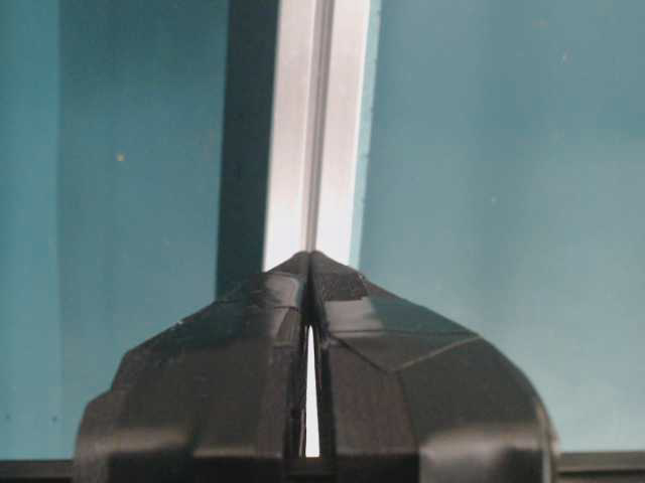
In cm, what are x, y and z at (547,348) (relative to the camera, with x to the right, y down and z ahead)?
(11.0, 5.2, 29.8)

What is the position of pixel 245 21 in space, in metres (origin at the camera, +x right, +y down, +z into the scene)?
(-0.027, -0.091, 0.270)

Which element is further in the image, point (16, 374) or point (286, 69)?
point (16, 374)

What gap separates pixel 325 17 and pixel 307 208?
71 mm

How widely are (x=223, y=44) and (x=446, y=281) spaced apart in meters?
0.143

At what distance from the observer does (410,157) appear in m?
0.282

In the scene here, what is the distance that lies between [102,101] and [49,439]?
15.7cm

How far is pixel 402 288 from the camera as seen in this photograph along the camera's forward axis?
29.2cm

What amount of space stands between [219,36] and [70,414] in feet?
0.602

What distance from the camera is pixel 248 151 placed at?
279 millimetres

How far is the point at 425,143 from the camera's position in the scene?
282 millimetres

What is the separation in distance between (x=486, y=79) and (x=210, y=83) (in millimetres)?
119

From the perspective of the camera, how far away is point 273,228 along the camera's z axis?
24.4 centimetres

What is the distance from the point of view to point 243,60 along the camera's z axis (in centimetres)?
27.3

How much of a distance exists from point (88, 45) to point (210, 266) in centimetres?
10.7

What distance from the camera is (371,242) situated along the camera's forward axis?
0.288m

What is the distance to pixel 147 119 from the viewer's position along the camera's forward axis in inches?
10.84

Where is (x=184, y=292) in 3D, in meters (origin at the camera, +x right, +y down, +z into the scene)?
(-0.056, 0.025, 0.288)

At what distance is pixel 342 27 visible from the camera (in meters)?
0.236
